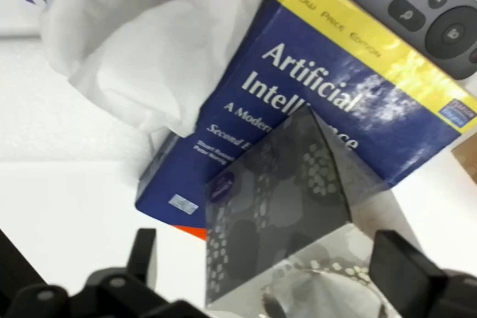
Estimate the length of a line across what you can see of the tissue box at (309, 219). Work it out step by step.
Real span: about 14.1 cm
Endpoints: (206, 217), (405, 221)
Apparent span = sqrt((405 - 206)^2 + (221 - 217)^2) = 199 px
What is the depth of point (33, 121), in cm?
35.8
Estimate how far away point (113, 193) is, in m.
0.423
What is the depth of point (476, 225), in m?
0.432
